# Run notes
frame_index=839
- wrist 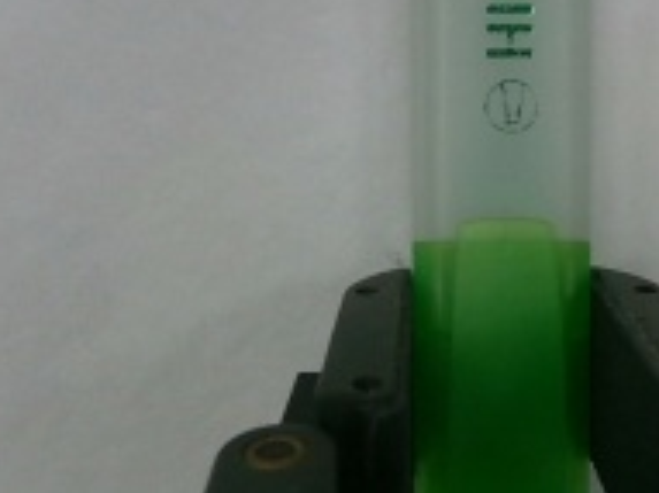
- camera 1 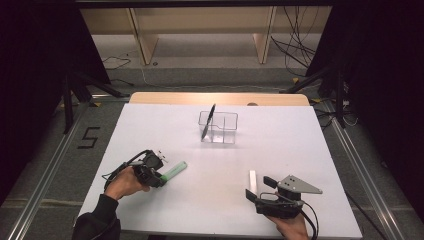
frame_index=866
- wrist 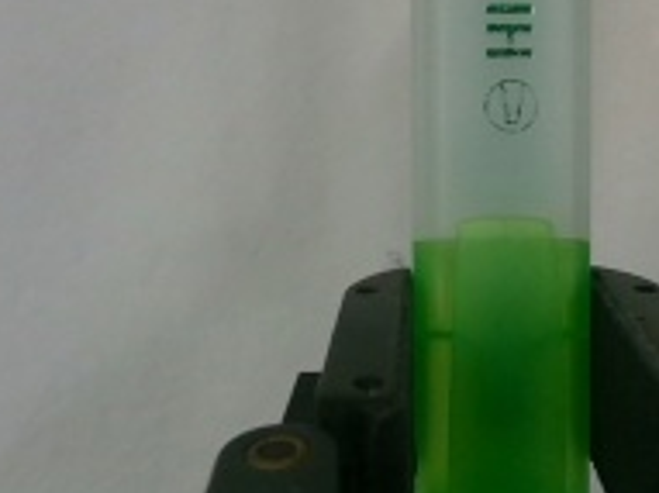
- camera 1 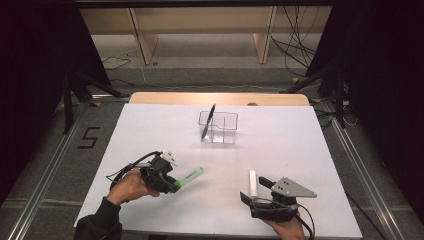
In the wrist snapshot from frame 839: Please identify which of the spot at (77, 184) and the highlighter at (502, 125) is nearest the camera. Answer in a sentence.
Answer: The highlighter at (502, 125) is the nearer one.
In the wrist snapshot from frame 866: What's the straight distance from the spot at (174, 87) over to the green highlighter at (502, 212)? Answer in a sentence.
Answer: It comes to 90 millimetres.
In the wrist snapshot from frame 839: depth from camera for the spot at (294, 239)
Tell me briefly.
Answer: Around 113 millimetres.
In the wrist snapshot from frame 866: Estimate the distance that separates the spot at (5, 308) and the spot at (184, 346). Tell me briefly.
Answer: Straight line: 33 millimetres.
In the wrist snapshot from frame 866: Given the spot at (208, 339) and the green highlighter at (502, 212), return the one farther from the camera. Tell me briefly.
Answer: The spot at (208, 339), I'd say.
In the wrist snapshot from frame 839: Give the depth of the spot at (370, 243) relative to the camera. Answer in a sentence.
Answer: The spot at (370, 243) sits about 111 millimetres away.
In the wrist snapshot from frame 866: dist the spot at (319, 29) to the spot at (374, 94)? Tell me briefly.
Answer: Looks like 17 millimetres.
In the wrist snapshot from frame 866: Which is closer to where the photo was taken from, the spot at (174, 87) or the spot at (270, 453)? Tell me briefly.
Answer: Going with the spot at (270, 453).
